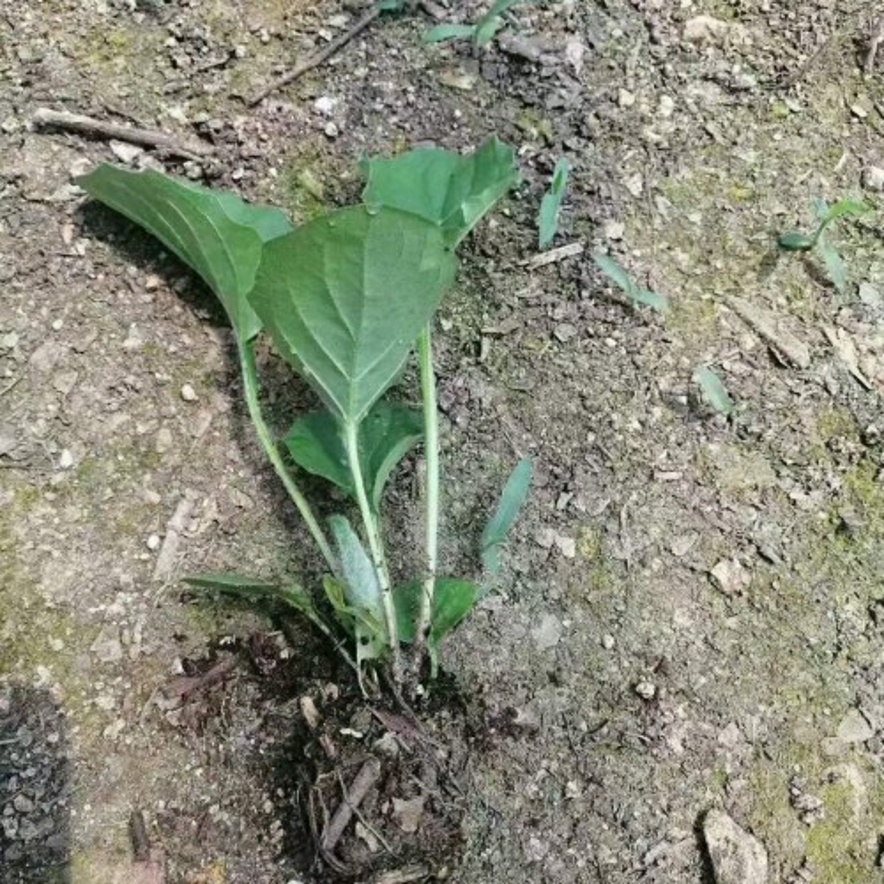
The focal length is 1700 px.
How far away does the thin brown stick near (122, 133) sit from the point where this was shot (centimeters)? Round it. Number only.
76

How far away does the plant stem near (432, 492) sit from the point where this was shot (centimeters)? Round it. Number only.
65

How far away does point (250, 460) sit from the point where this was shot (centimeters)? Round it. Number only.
70

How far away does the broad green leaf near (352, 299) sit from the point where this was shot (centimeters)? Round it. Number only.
62

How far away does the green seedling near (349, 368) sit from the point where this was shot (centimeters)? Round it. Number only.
63

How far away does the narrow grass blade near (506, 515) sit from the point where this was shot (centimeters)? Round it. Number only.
67

